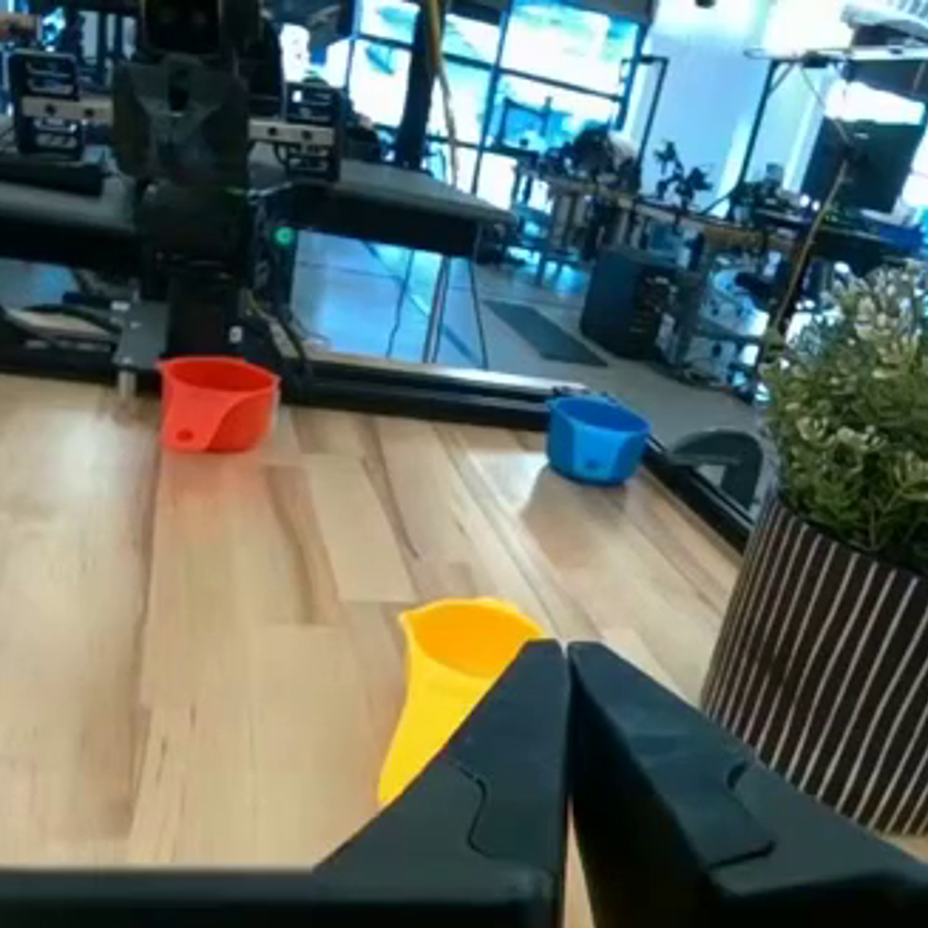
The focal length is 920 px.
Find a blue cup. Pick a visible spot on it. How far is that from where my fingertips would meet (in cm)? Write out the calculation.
Where the fingertips would meet: at (576, 673), depth: about 10.9 cm
Blue cup: at (597, 427), depth: about 74.5 cm
Ahead = object depth - fingertip depth = 74.5 - 10.9 = 63.6 cm
Right of the fingertips: about 7.8 cm
Down from the fingertips: about -9.1 cm
Total distance = sqrt(ahead^2 + right^2 + down^2) = sqrt(63.6^2 + 7.8^2 + (-9.1)^2) = 64.7 cm
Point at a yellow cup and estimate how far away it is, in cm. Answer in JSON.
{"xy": [466, 634], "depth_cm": 42.0}
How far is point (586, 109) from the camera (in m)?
4.983
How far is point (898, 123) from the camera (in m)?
4.516
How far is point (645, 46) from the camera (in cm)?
492.8
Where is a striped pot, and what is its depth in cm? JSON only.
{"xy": [875, 668], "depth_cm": 36.2}
